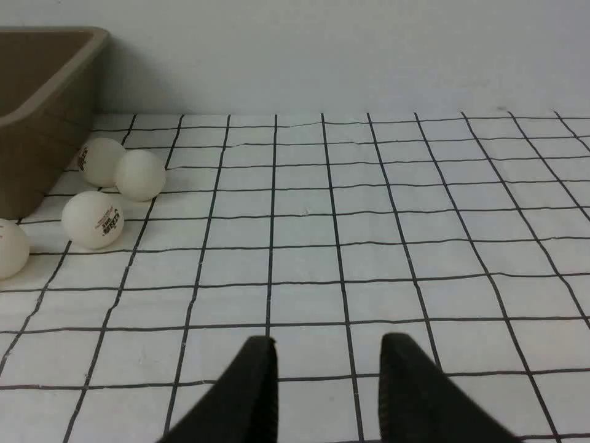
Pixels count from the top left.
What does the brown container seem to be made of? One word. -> Cardboard
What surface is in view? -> A white surface with black grid lines
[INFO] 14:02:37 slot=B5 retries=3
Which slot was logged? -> Slot B5
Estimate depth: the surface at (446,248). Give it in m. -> 0.392 m
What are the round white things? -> White balls
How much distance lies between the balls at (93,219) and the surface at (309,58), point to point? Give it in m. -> 0.279 m
